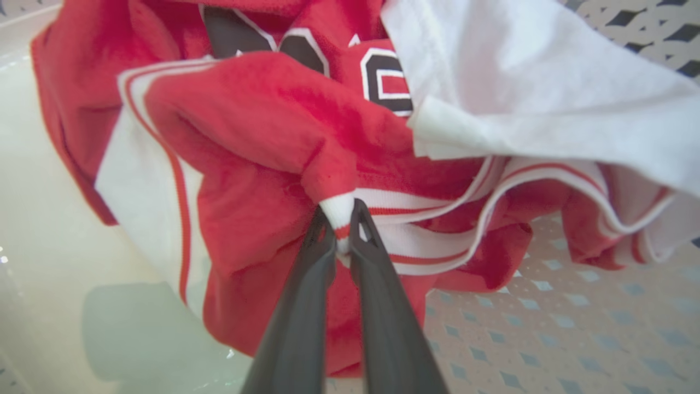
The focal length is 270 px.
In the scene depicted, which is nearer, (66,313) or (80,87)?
(80,87)

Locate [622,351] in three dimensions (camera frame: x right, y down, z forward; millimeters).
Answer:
(96, 58, 88)

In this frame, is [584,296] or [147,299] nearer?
[584,296]

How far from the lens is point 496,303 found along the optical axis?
0.413 feet

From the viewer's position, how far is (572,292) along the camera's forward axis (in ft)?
0.363

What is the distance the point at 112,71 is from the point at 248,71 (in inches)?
2.32

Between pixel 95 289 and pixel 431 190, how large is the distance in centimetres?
16.3

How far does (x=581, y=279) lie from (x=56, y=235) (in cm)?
23.2

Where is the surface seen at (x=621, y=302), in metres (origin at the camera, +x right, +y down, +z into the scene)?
(0.104, 0.044, 0.097)

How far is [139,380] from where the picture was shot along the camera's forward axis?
0.429 ft

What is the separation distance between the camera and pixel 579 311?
0.344ft

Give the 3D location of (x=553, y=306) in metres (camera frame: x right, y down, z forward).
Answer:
(0.087, 0.051, 0.112)

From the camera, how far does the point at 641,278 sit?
0.316 ft

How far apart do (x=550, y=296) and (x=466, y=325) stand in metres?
0.039

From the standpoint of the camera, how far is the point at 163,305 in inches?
5.22

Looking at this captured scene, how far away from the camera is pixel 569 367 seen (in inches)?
3.65

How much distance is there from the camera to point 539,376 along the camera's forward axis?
9.5 cm

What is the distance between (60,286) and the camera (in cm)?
11.6

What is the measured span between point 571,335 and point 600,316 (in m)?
0.013

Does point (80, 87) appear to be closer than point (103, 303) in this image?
Yes

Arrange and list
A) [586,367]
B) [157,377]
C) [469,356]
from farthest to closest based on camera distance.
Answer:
[157,377] > [469,356] > [586,367]

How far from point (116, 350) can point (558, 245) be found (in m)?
0.223

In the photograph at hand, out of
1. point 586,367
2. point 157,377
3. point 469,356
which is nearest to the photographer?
point 586,367
